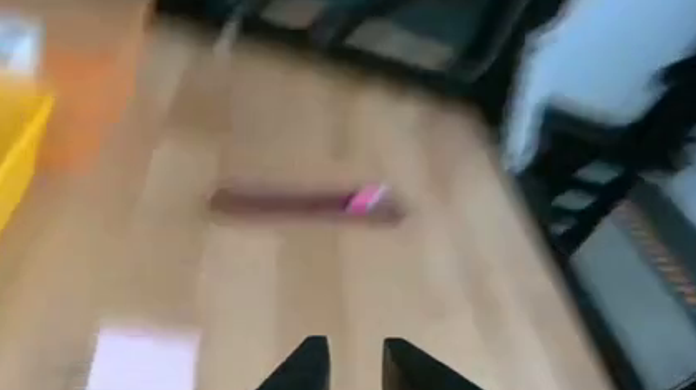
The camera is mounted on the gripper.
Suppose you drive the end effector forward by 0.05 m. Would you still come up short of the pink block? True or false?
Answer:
true
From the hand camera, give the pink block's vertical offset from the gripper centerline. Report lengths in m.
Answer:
down 0.058 m
